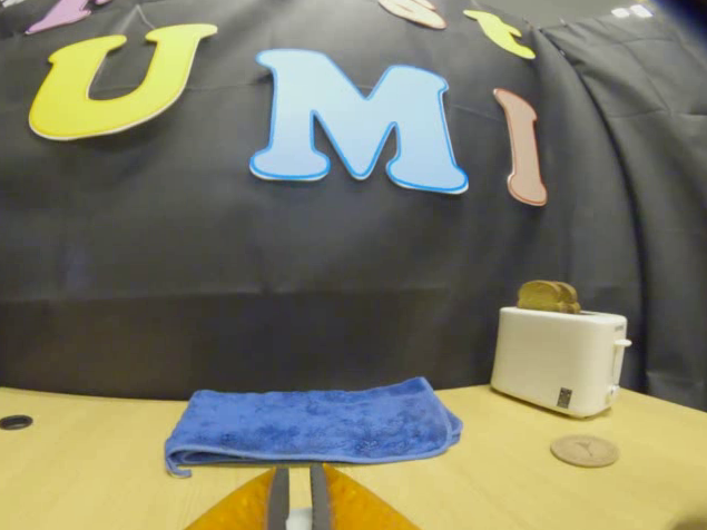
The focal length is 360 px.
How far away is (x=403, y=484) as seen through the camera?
283 mm

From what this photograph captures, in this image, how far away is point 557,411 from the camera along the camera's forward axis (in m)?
0.469

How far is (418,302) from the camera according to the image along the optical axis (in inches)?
22.87

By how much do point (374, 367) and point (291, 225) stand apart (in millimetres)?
287

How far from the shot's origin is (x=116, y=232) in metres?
0.444

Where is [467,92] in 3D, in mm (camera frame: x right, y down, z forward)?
(268, -442, 685)

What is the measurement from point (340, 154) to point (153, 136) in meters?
0.304

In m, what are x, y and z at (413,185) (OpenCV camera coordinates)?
(0.106, -0.157, 0.597)

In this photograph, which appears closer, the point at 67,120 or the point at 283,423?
the point at 283,423

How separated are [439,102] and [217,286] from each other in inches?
22.99

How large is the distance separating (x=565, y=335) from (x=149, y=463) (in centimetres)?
58.6

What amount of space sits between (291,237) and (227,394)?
0.913 feet

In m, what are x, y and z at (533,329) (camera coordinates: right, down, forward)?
(0.303, 0.105, 0.529)

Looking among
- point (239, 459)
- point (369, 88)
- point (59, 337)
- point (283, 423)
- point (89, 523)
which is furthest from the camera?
point (369, 88)

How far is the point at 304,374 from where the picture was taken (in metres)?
0.516

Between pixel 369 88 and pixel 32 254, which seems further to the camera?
pixel 369 88

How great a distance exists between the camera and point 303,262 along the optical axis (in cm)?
52.6

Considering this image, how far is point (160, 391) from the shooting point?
1.496ft

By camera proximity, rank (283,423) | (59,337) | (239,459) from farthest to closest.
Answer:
(59,337)
(283,423)
(239,459)

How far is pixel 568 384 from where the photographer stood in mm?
443

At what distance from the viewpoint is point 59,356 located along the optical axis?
407 millimetres

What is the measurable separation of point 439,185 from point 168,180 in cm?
44.9

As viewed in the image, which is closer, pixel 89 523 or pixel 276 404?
pixel 89 523
